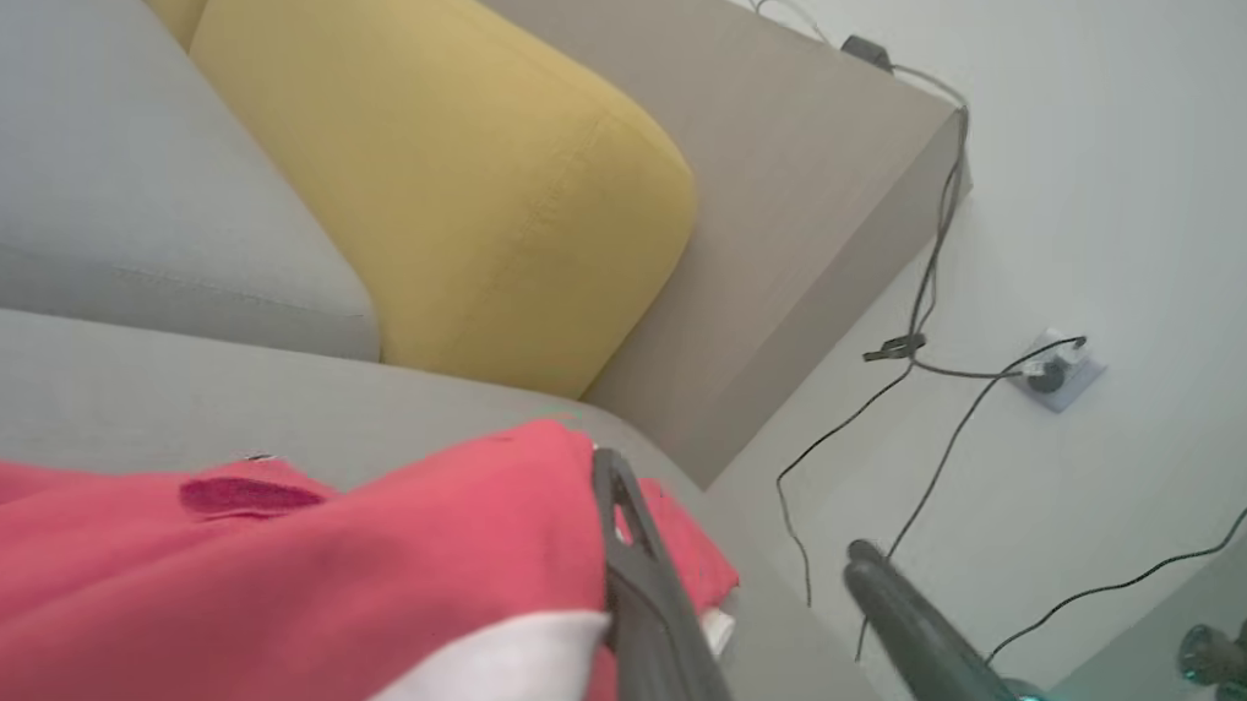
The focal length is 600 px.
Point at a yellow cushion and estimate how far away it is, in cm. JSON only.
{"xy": [491, 179], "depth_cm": 63.9}
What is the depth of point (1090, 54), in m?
0.748
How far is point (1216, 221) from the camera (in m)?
0.665
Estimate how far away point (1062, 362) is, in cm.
75.2
